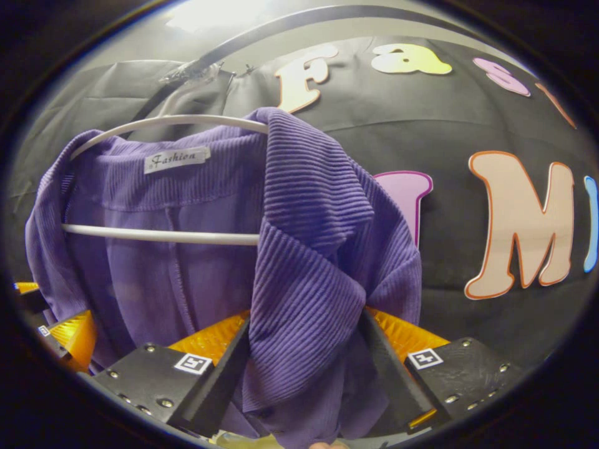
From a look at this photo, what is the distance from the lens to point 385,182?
1.145 ft

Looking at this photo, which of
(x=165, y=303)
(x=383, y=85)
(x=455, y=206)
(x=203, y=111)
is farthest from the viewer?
(x=203, y=111)

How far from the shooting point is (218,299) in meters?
0.122

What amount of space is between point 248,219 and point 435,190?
13.19 inches

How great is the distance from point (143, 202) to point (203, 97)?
0.861 m

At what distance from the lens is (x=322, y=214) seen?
0.329ft

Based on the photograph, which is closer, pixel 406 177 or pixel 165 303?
pixel 165 303

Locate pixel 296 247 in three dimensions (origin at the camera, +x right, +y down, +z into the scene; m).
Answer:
(-0.002, 0.013, 0.095)

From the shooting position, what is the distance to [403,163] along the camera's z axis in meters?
0.332

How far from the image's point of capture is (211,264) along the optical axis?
0.121 metres

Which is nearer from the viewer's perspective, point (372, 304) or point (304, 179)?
point (304, 179)

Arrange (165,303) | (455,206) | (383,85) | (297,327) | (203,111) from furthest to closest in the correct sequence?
(203,111)
(383,85)
(455,206)
(165,303)
(297,327)

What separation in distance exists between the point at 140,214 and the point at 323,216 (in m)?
0.128

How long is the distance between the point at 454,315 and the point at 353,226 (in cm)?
37.6

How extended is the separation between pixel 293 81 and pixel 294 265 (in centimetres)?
72.2

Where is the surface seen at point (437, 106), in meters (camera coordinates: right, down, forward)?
(0.292, -0.293, 0.280)

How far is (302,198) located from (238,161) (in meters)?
0.062

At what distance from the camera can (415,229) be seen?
32.4 centimetres

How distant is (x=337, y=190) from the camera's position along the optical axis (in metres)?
0.108

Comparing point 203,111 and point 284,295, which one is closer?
point 284,295

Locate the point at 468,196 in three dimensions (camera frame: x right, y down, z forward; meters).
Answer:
(0.300, -0.060, 0.257)

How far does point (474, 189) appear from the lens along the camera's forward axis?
0.815 feet

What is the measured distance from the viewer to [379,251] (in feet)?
0.420
